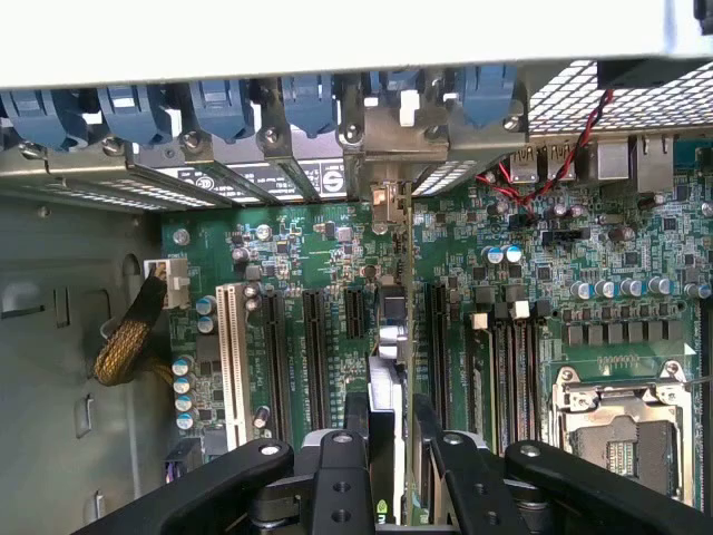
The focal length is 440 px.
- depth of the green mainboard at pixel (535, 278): 22.3 cm.
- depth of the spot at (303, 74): 7.1 cm.
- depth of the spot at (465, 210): 22.0 cm.
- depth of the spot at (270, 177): 14.4 cm.
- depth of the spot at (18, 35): 6.8 cm.
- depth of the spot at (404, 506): 16.1 cm.
